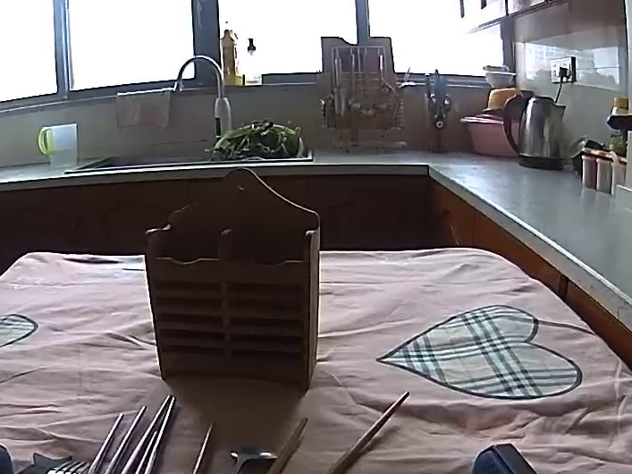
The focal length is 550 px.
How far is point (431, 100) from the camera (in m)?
1.828
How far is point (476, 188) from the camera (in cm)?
112.7
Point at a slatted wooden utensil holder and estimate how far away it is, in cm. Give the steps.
Position in the image: (234, 263)
Endpoints: (230, 376), (235, 170)
Span in pixels = √((235 − 230)² + (376 − 170)²) = 206 px
Actual span ≈ 19.1 cm
Distance from the camera = focal length × actual span / span in pixels = 550 × 19.1 / 206 = 51.0 cm
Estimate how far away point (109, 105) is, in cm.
214.6
